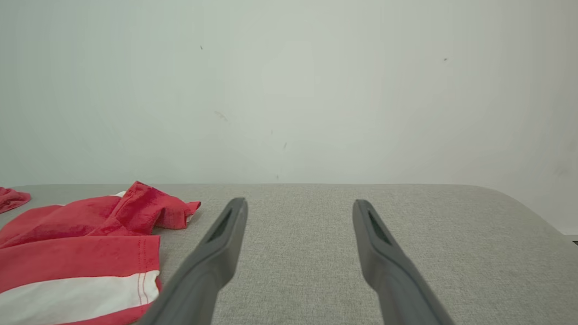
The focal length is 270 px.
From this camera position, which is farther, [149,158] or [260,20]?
[149,158]

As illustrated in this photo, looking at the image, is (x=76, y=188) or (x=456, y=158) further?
(x=456, y=158)

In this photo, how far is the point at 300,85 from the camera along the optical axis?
65.0cm

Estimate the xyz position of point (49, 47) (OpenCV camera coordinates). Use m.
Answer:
(-0.613, -0.295, 0.698)

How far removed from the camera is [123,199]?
12.36 inches

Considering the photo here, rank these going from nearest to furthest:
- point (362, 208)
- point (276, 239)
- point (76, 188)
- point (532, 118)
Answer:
point (362, 208)
point (276, 239)
point (76, 188)
point (532, 118)

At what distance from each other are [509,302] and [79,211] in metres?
0.441

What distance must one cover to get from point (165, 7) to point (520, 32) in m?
0.790

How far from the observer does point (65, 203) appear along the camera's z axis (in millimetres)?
436

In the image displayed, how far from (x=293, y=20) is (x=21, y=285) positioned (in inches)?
23.98

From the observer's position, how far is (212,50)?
647mm

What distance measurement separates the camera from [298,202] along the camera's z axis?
400 mm

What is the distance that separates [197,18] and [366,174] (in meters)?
0.556

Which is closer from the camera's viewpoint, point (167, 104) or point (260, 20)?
point (260, 20)

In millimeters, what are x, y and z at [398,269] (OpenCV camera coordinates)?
(30, 30, 72)

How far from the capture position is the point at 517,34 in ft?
1.804

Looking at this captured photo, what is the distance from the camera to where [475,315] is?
0.212 meters

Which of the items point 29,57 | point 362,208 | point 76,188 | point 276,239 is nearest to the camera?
point 362,208

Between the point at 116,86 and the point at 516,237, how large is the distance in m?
0.877

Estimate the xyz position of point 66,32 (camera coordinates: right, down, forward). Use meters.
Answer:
(-0.550, -0.323, 0.677)

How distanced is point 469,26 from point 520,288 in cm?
55.3

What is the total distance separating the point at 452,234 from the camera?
0.315 m

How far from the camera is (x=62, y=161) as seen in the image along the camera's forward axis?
823 millimetres
